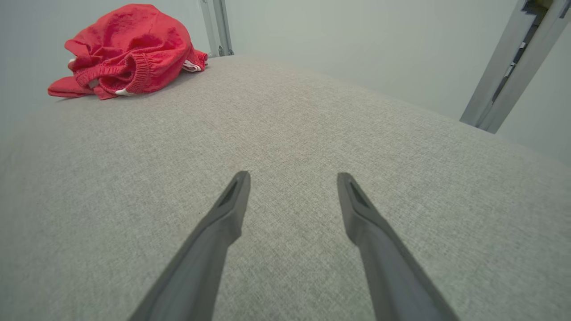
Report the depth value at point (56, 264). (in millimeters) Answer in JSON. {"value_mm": 138}
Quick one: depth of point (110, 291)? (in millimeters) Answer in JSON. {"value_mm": 122}
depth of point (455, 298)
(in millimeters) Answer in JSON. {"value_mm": 107}
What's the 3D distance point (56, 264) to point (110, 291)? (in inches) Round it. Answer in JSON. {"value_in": 2}
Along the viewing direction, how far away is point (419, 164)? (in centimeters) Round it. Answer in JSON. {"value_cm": 18}
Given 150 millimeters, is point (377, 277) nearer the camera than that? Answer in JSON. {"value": true}
